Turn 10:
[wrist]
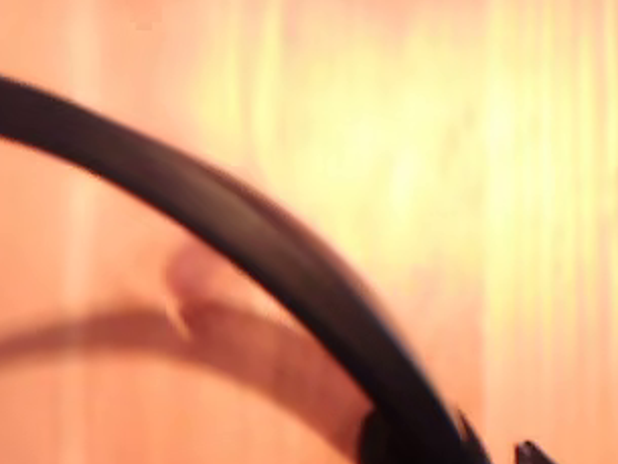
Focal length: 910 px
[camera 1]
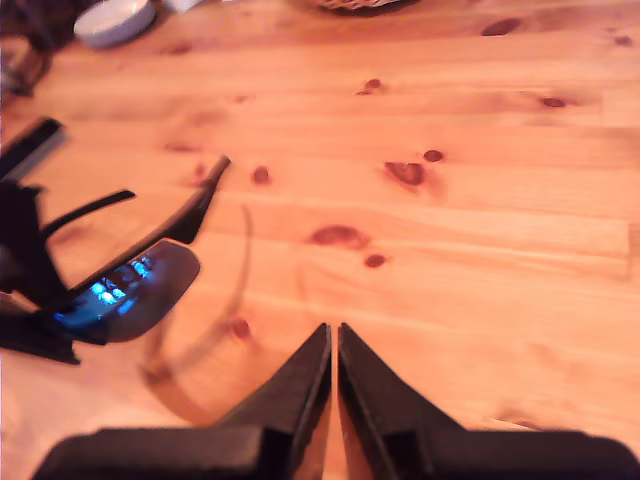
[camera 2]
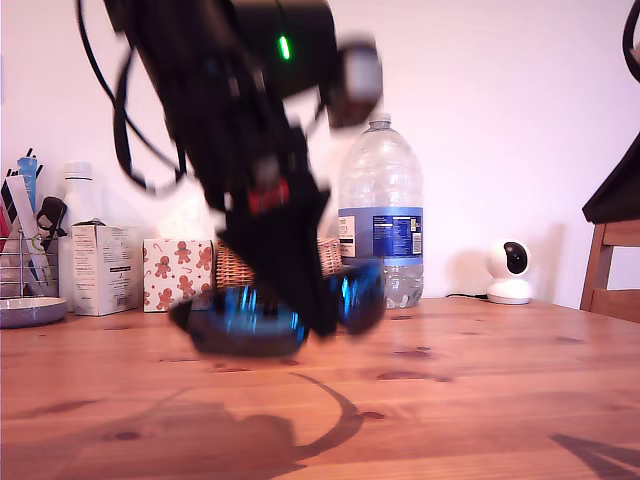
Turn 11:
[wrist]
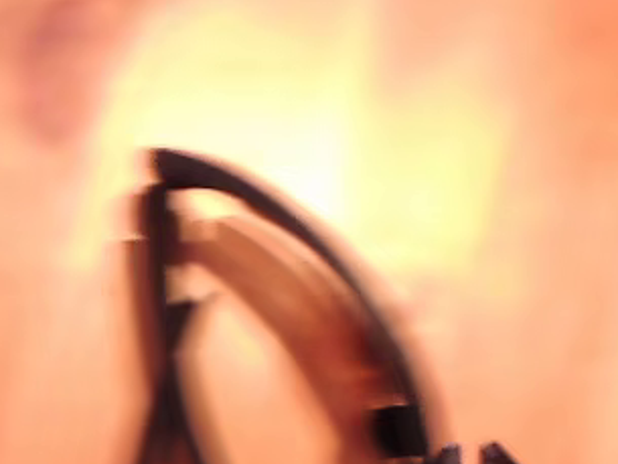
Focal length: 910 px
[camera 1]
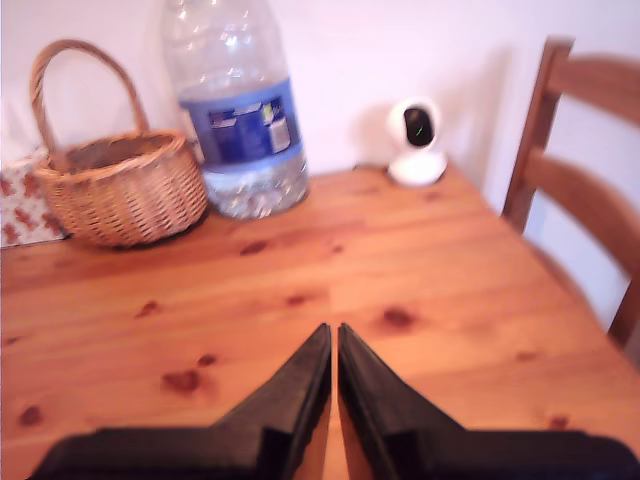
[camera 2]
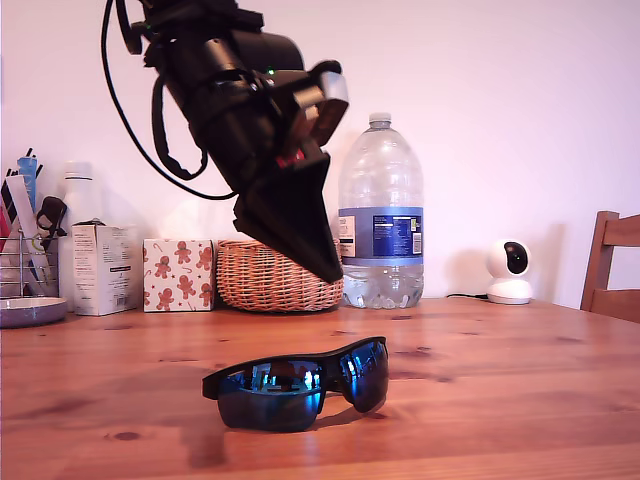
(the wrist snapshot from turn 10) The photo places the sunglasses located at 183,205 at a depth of 10 cm.
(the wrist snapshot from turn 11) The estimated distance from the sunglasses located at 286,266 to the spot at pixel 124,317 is 4 cm.
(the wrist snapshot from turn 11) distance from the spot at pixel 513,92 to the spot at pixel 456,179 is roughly 3 cm
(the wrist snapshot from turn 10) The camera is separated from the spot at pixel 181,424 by 21 cm.
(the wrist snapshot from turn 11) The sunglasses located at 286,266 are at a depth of 22 cm.
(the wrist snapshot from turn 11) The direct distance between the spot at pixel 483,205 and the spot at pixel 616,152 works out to 4 cm.
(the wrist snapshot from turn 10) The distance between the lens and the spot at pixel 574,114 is 20 cm.
